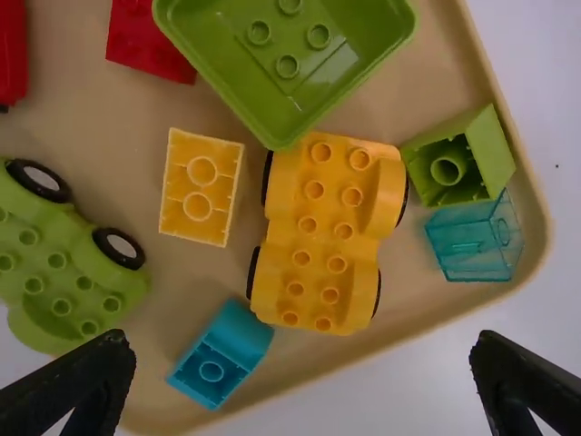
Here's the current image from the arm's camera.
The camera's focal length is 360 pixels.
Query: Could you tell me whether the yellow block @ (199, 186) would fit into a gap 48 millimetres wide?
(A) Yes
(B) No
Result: A
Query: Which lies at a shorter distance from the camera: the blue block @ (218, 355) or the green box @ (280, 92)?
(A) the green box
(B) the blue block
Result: A
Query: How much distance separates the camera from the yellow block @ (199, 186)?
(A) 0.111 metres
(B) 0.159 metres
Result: B
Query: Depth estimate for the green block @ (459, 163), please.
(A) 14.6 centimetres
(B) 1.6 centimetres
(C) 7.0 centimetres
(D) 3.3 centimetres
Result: A
